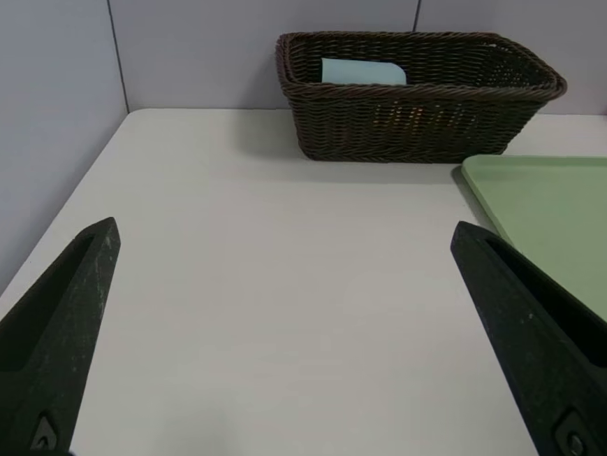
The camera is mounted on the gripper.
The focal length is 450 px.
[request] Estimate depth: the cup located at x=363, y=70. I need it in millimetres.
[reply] 554 millimetres.
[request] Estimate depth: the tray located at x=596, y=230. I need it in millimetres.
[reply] 417 millimetres.
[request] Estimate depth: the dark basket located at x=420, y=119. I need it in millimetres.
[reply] 479 millimetres.
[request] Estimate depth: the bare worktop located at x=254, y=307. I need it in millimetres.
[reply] 352 millimetres.
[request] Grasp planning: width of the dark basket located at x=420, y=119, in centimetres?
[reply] 26.7 centimetres.
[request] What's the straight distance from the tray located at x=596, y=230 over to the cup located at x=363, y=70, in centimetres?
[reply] 30.6 centimetres.
